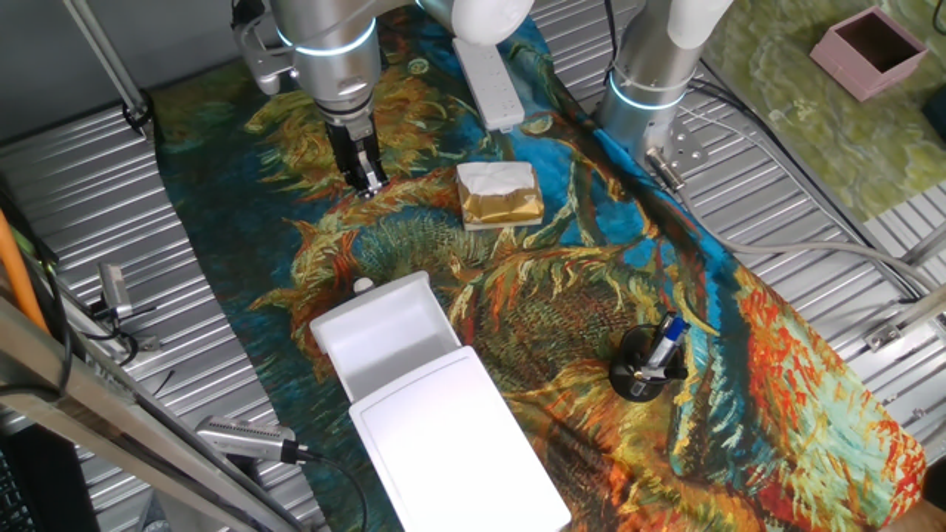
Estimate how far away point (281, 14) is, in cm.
64.7
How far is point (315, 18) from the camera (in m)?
0.64
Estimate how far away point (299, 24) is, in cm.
64.8
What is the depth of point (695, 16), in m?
0.90
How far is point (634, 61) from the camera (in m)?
1.02
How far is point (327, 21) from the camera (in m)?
0.65
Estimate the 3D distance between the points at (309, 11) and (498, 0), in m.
0.18
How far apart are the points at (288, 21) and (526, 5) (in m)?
0.23
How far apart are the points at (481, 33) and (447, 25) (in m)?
0.04
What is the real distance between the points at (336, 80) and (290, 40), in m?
0.06
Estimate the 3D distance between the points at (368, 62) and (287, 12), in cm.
10.7
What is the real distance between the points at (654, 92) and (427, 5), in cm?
51.2
